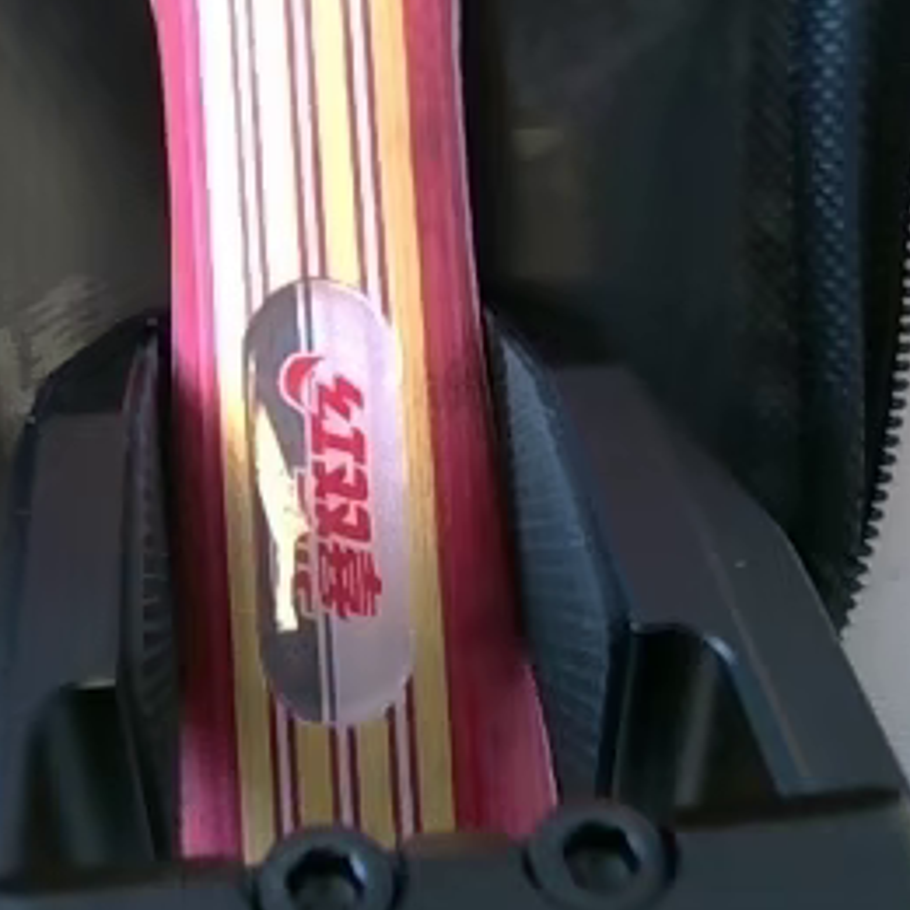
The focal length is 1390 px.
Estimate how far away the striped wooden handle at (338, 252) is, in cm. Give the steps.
Physical size: about 2.4 cm
Edge pixels: (173, 266), (470, 242)
Size in the image = sqrt((470 - 173)^2 + (266 - 242)^2) = 298 px
Distance = focal length * physical size / size in the image = 1390 * 2.4 / 298 = 11.2 cm
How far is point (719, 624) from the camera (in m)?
0.080
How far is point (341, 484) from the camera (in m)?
0.108
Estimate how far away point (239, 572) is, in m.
0.108
